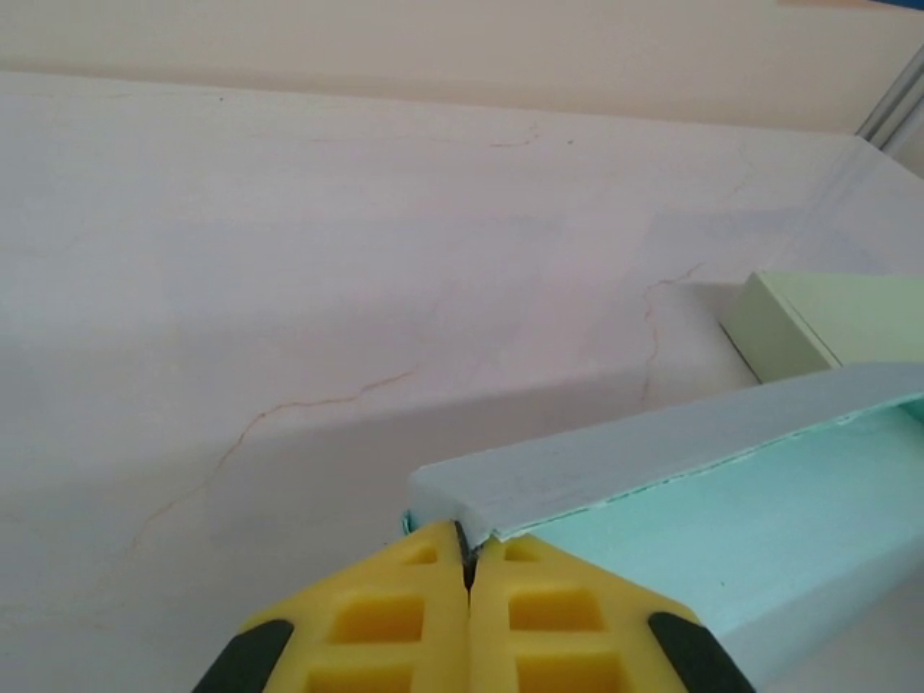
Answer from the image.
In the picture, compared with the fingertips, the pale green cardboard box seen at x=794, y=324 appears higher.
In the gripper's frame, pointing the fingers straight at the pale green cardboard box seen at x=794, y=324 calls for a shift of 17 cm right and 4 cm down.
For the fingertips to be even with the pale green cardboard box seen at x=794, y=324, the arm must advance 20 cm.
